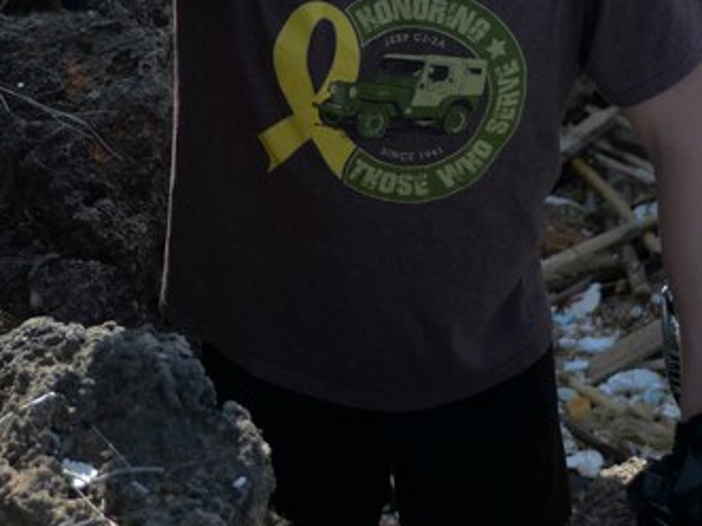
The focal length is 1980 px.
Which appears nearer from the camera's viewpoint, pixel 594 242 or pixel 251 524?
pixel 251 524

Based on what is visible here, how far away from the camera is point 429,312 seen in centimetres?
368

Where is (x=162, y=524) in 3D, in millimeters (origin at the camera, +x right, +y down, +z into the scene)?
(-261, 362, 2758)

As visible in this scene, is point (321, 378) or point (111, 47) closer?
point (321, 378)

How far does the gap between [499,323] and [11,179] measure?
1.17 meters

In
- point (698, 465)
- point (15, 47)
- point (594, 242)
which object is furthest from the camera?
point (594, 242)

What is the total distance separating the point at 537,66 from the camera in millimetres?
3563

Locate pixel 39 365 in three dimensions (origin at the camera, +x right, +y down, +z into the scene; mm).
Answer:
(-472, 156, 2997)

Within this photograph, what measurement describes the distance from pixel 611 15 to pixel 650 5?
0.07m

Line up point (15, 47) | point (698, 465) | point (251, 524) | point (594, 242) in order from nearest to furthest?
point (251, 524)
point (698, 465)
point (15, 47)
point (594, 242)

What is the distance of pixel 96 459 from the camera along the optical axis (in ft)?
9.37

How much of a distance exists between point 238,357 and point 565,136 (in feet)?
9.94

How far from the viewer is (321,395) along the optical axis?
3753 millimetres

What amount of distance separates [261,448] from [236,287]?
0.86 meters

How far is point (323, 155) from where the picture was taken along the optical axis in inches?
141

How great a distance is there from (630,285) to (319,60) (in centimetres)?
275

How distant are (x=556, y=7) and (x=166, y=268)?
37.4 inches

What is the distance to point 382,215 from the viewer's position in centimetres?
360

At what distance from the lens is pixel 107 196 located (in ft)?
14.2

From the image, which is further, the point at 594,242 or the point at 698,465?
the point at 594,242

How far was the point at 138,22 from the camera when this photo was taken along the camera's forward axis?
182 inches

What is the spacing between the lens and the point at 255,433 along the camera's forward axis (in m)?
2.95

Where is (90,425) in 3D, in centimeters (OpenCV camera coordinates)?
(-38, 24, 289)
